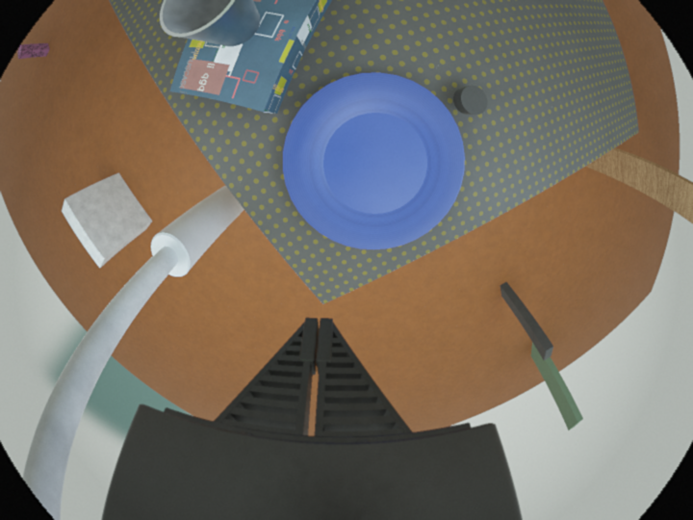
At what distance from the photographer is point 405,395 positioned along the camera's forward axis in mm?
2450

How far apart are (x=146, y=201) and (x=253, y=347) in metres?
1.46

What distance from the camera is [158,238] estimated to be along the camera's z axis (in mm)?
327

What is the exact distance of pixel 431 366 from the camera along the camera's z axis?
7.009 feet

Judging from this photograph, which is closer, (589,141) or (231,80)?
(231,80)

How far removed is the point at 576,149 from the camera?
10.44 inches

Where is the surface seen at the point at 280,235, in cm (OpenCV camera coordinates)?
(-9.9, -3.7, 35.5)

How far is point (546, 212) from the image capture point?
129.3cm

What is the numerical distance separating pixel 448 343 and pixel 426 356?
0.787ft

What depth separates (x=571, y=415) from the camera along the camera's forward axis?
1.25m

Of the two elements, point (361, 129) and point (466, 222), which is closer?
point (361, 129)

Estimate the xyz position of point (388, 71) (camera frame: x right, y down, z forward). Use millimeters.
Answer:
(52, -234, 236)

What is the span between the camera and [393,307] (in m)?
1.69

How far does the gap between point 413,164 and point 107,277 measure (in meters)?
2.72

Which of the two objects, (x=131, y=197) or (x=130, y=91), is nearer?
(x=130, y=91)

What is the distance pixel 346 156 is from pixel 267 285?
1.42 metres

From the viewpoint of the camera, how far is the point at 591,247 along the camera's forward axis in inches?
56.84
